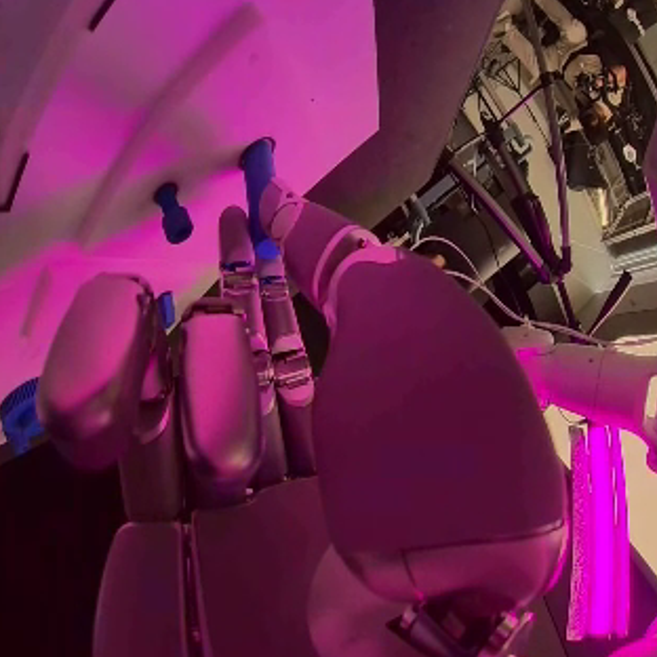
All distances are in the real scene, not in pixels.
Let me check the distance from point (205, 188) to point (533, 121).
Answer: about 3076 millimetres
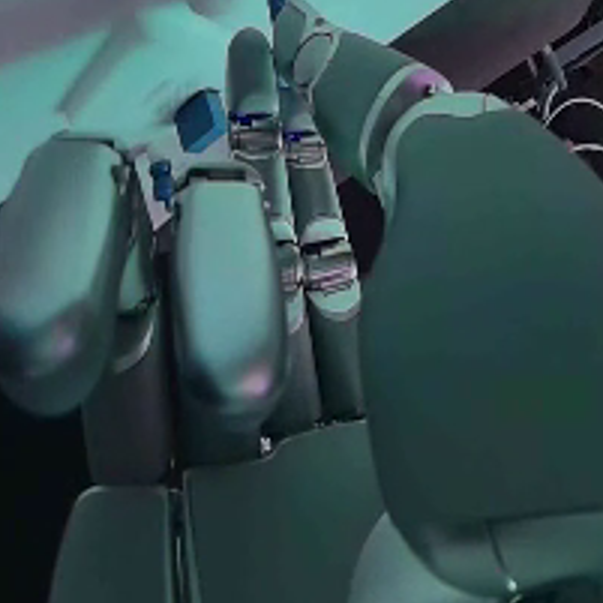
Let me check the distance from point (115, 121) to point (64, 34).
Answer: about 51 millimetres
